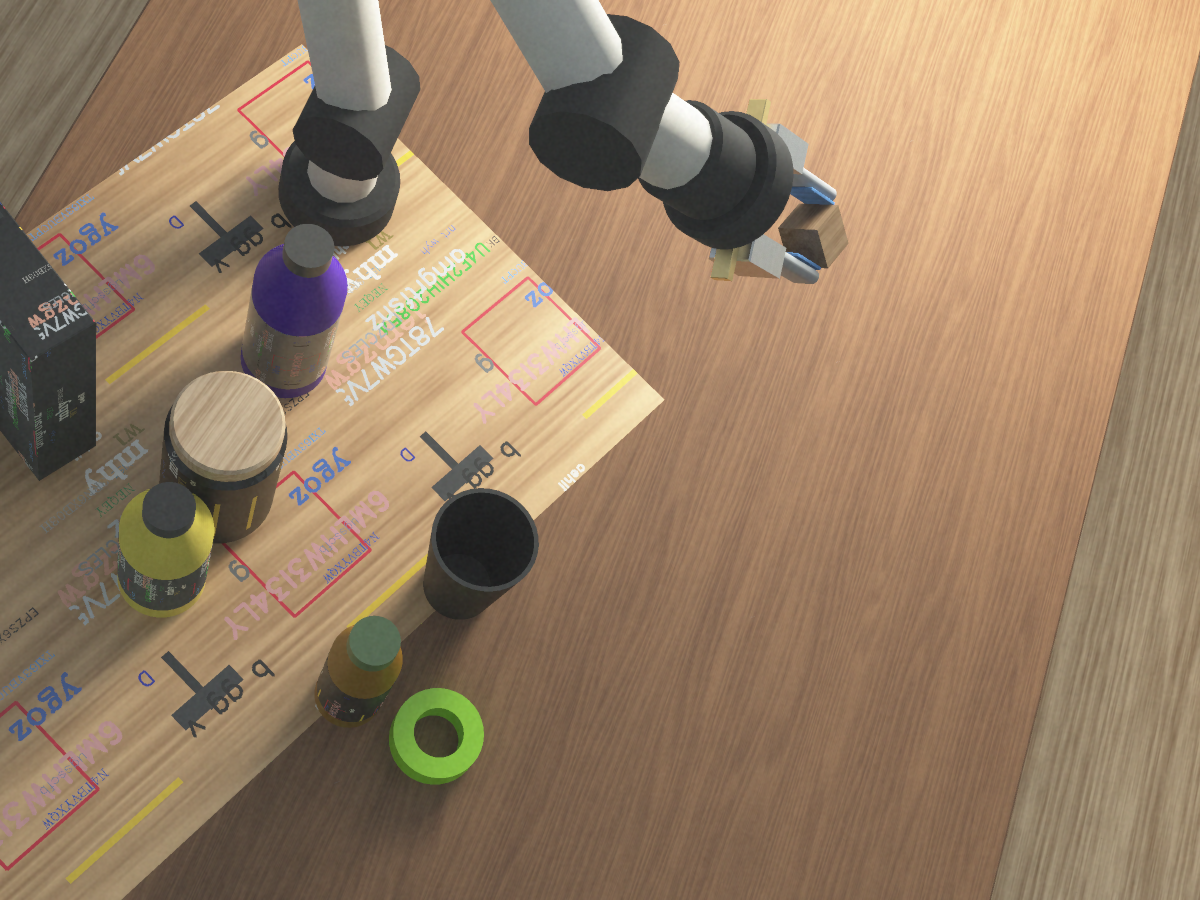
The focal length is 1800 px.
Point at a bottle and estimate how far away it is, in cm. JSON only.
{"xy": [359, 672], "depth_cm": 105.3}
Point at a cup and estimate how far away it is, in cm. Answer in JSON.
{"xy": [477, 551], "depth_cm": 119.4}
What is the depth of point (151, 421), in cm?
118.7
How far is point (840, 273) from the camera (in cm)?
137.1
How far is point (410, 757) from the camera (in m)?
1.126
